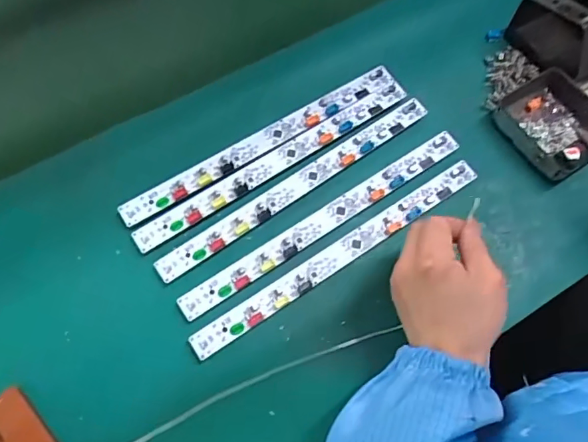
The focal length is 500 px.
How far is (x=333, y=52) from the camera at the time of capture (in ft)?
1.677

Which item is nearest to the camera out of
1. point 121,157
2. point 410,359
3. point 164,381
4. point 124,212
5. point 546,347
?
point 410,359

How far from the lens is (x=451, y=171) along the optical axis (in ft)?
1.500

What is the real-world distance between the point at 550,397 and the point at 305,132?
0.291 m

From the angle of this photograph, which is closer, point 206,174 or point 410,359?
point 410,359

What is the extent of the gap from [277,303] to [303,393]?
0.073 m

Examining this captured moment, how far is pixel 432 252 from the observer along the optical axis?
34.4 cm

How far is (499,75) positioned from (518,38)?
0.235 ft

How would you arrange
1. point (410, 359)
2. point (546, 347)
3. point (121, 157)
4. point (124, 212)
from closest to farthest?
point (410, 359)
point (124, 212)
point (121, 157)
point (546, 347)

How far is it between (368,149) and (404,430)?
0.251 metres

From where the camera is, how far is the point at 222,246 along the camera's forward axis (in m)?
0.429

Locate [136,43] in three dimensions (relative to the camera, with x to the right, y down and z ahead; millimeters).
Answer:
(-279, -313, 885)

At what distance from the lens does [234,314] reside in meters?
0.408

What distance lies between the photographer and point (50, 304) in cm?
41.9

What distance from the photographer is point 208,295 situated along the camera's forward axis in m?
0.414

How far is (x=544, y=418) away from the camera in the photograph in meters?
0.313

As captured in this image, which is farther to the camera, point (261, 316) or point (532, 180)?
point (532, 180)

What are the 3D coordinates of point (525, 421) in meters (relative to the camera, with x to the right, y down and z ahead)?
(0.144, 0.125, 0.313)

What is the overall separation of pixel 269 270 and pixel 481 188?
0.682 feet

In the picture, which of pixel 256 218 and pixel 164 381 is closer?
pixel 164 381

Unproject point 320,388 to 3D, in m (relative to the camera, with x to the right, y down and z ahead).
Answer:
(0.021, 0.133, 0.399)

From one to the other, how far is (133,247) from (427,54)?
1.176 feet

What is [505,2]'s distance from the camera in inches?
21.92
